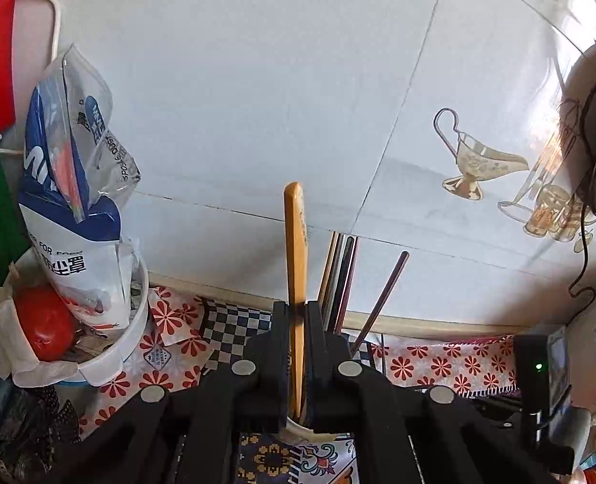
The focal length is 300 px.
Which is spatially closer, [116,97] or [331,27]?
[331,27]

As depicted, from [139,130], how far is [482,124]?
1.059ft

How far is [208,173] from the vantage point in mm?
269

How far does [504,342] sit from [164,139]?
635mm

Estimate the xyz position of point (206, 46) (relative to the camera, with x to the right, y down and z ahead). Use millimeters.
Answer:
(-74, -156, 190)

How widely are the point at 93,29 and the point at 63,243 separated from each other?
194 mm

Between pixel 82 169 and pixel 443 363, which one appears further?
pixel 443 363

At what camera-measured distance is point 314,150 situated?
0.824 feet

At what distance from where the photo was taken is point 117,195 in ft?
0.585

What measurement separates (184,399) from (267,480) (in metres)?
0.279

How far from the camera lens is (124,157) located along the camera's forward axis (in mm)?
203

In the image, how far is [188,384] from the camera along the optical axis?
0.301m

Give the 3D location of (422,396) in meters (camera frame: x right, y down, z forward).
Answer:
(0.034, 0.043, 0.068)

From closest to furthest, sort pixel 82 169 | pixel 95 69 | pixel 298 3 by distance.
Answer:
1. pixel 82 169
2. pixel 298 3
3. pixel 95 69

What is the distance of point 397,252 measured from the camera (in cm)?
32.6

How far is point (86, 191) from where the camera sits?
134 millimetres

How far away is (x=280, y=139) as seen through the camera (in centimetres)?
24.6

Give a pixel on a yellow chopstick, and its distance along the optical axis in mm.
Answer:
(296, 254), 115 mm
